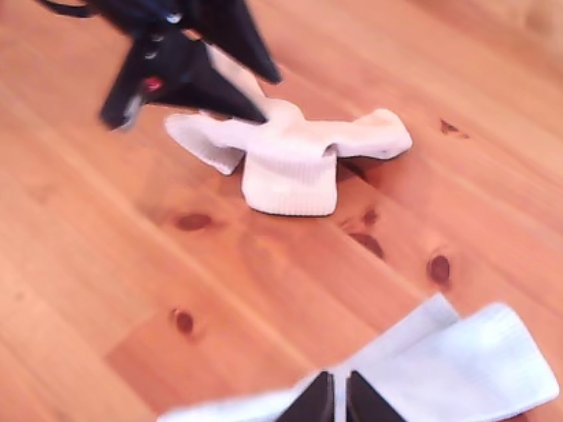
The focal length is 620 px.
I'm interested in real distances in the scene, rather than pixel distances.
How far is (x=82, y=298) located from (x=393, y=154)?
9.94 inches

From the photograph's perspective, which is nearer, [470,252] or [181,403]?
[181,403]

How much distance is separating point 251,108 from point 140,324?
0.164 metres

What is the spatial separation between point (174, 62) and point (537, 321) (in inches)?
11.27

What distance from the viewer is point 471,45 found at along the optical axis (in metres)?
0.564

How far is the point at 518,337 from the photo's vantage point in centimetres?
37.7

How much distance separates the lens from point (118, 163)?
1.681 feet

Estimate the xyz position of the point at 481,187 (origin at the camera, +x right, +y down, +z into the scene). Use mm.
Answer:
(156, -19, 477)

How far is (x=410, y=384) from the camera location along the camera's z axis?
0.384m

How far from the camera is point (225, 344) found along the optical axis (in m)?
0.417

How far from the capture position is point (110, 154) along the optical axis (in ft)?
1.701

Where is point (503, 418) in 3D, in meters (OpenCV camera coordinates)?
(0.140, 0.131, 0.374)

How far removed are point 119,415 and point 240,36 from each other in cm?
25.2

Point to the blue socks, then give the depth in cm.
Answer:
(458, 367), 38.4 cm

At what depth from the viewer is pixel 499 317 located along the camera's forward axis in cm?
38.3

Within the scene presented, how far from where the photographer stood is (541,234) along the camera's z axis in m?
0.449

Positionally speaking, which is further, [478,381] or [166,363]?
[166,363]

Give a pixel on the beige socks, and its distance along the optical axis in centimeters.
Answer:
(293, 156), 45.3 centimeters
